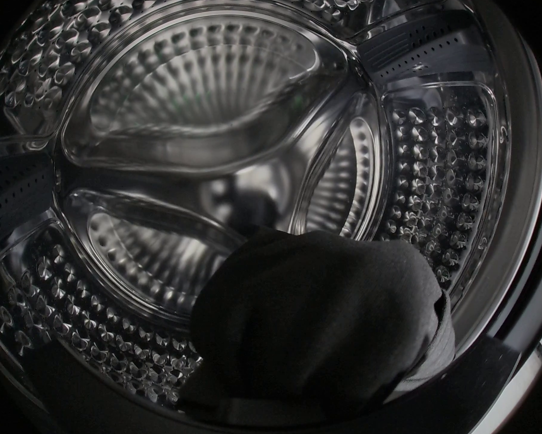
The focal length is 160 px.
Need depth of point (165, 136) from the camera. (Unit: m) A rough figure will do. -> Roughly 0.12 meters.
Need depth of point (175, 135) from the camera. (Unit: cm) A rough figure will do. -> Roughly 12 centimeters.
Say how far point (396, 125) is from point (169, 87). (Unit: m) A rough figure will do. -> Close to 0.32 meters.
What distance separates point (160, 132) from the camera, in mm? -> That's 118 millimeters.
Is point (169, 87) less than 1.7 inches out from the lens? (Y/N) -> N
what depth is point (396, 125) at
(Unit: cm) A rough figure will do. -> Depth: 19 centimeters.
